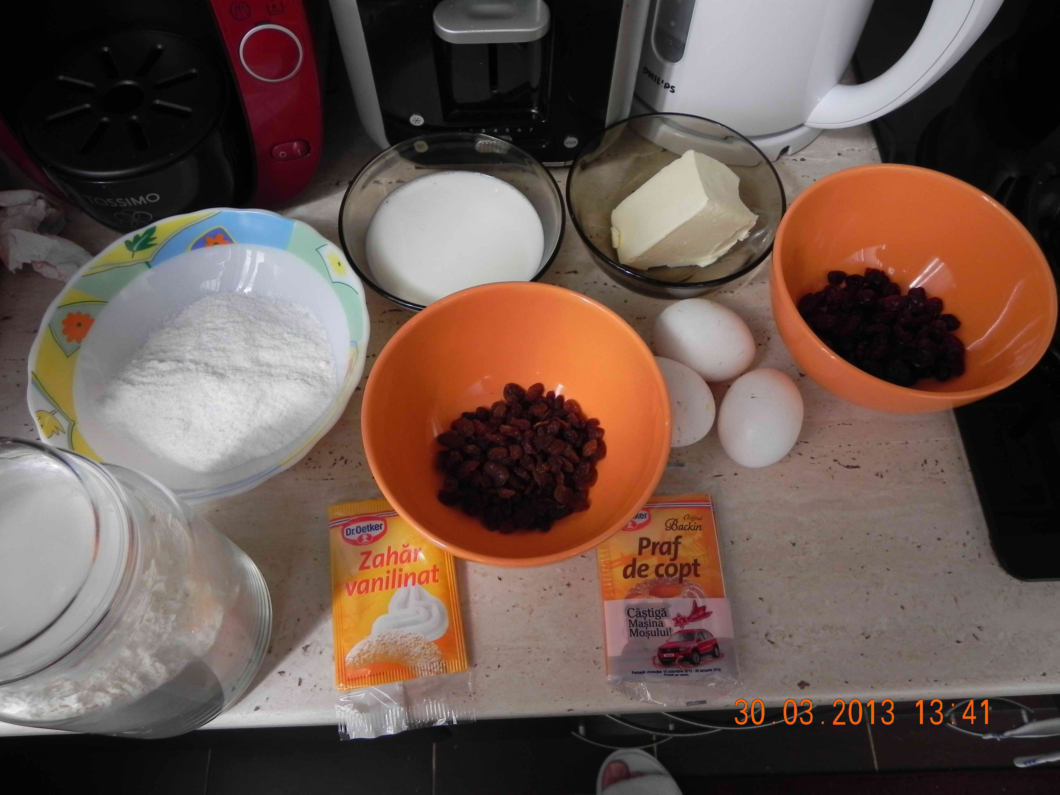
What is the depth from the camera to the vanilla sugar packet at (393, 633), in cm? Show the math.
Edges: (378, 498), (402, 731)
True size across the view: about 11.8 cm
Size in the image = sqrt((402 - 378)^2 + (731 - 498)^2) = 234 px
Focal length: about 800 px
Depth = focal length * true size / size in the image = 800 * 11.8 / 234 = 40.3 cm
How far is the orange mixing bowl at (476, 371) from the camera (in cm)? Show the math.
Edges: (361, 423), (671, 423)
True size across the view: about 15.9 cm
Size in the image = 671 - 361 = 310 px
Depth = focal length * true size / size in the image = 800 * 15.9 / 310 = 41.0 cm
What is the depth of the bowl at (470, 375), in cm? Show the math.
Edges: (360, 423), (672, 423)
True size across the view: about 16.0 cm
Size in the image = 672 - 360 = 312 px
Depth = focal length * true size / size in the image = 800 * 16.0 / 312 = 41.0 cm
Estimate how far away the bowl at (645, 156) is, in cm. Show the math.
Edges: (566, 205), (787, 205)
True size across the view: about 13.5 cm
Size in the image = 787 - 566 = 221 px
Depth = focal length * true size / size in the image = 800 * 13.5 / 221 = 48.9 cm
